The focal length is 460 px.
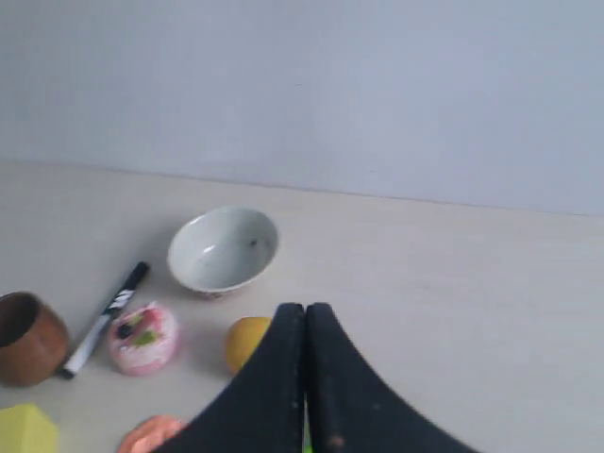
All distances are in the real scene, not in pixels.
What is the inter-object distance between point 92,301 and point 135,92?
274 millimetres

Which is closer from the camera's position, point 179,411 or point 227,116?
point 179,411

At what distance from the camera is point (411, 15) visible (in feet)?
1.518

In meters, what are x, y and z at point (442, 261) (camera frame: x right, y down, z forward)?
(0.171, 0.065, 0.563)

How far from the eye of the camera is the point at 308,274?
0.565m

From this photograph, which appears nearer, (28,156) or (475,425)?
(475,425)

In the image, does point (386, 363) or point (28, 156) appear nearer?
point (386, 363)

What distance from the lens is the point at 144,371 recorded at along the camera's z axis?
1.586 ft

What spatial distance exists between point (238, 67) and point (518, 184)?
0.371 m

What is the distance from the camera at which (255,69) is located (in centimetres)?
54.9

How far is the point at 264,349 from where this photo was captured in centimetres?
9.1

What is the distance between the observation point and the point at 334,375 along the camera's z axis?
0.082m

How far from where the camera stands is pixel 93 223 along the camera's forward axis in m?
0.659

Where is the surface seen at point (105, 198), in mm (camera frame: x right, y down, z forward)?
(-290, -14, 695)

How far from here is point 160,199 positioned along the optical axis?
68.4cm

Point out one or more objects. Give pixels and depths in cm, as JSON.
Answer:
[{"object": "clay", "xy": [149, 433], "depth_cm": 43.7}]

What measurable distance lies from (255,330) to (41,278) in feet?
1.045

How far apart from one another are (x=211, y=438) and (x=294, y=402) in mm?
16
